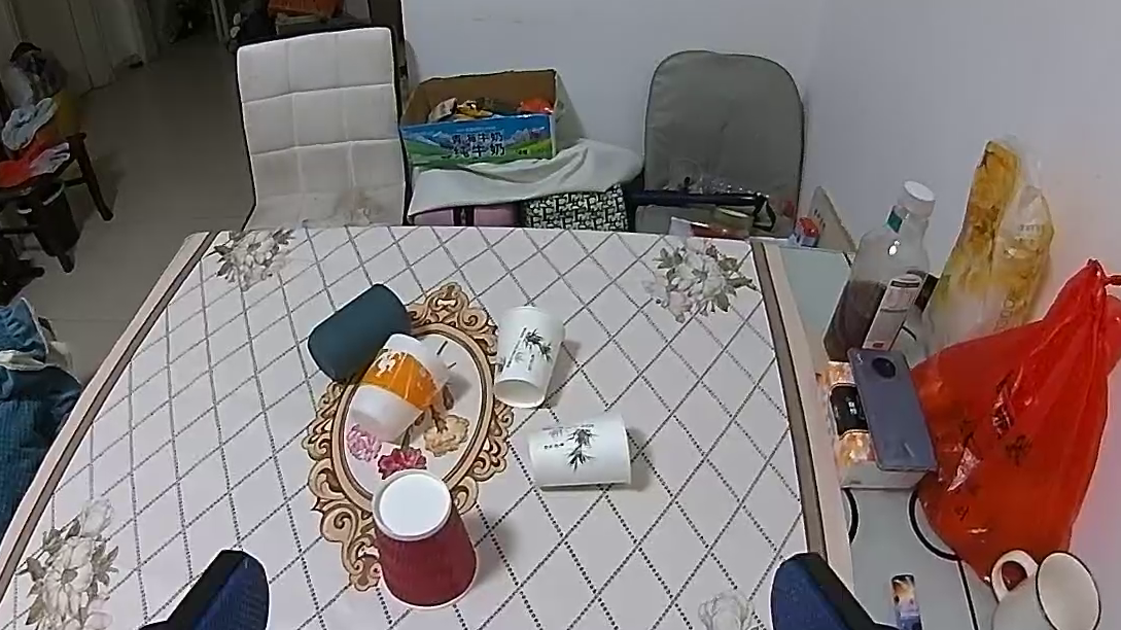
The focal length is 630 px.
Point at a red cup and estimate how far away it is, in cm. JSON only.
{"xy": [427, 559], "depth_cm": 45.8}
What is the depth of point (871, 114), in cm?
100.3
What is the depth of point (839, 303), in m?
0.66
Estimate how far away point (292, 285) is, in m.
0.80
